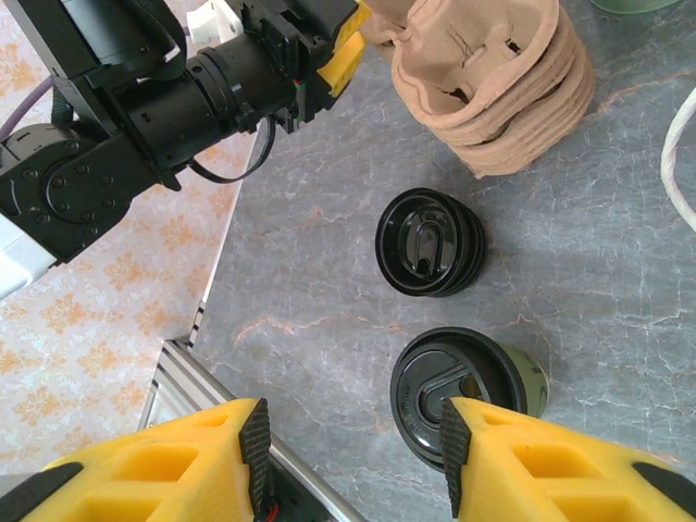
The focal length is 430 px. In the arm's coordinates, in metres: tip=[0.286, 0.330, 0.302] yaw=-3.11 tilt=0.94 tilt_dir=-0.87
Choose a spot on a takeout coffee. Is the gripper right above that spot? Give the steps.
Takeout coffee: pixel (458, 370)
Spot straight below the gripper: (608, 375)
Error right in the picture ~ -0.058 m
Error up in the picture ~ 0.006 m
Picture right, in the arm's axes = (cos(yaw), sin(yaw)) = (cos(-3.11), sin(-3.11)) = (-1.000, -0.032)
Picture up, in the arm's axes = (-sin(yaw), cos(yaw)) = (0.032, -1.000)
Move = error right * picture right + error up * picture up = -0.058 * (-1.000, -0.032) + 0.006 * (0.032, -1.000) = (0.058, -0.004) m
Goal = tip + move = (0.286, 0.330) + (0.058, -0.004) = (0.344, 0.326) m
Distance to move = sqrt(0.058**2 + (-0.004)**2) = 0.058 m
Lined up (within 0.02 m)? 0.058 >= 0.02, so no
